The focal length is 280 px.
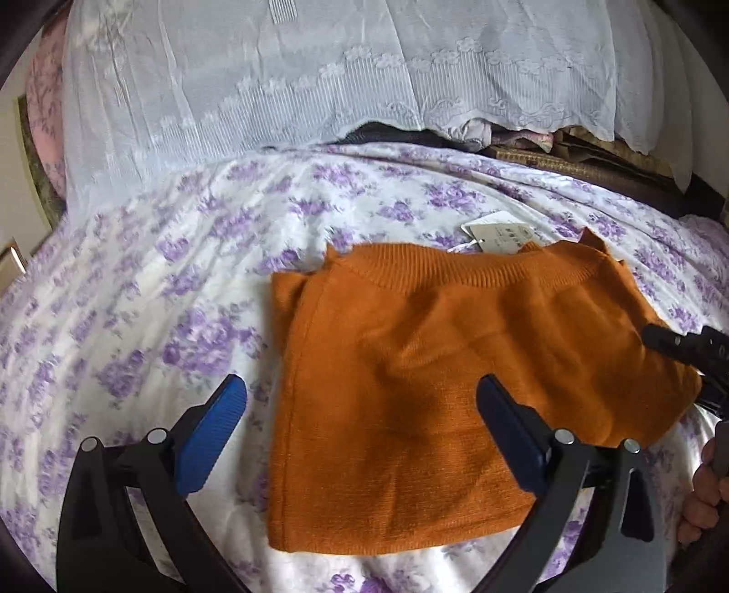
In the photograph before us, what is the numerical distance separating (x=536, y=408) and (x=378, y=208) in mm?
262

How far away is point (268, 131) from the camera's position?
500 millimetres

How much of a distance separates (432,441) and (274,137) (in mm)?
615

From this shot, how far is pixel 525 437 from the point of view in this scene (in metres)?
0.071

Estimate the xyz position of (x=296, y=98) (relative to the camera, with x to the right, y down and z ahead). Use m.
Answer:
(-0.131, -0.409, 0.452)

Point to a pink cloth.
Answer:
(43, 105)

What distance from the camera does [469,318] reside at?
0.561ft

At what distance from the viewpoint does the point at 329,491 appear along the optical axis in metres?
0.101

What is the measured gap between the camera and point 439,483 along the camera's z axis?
10.3 centimetres

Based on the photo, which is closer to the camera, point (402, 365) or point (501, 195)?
point (402, 365)

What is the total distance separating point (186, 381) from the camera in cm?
14.2

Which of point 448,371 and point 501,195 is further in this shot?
point 501,195

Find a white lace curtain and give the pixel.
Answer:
[296, 78]

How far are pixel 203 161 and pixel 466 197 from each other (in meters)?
0.565

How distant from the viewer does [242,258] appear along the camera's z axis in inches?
9.22

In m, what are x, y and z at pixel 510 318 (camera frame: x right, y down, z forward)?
(0.100, 0.012, 0.167)

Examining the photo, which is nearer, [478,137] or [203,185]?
[203,185]

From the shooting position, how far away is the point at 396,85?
432mm

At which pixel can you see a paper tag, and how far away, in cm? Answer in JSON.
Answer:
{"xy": [497, 237], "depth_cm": 26.1}

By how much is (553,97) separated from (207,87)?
0.723 m
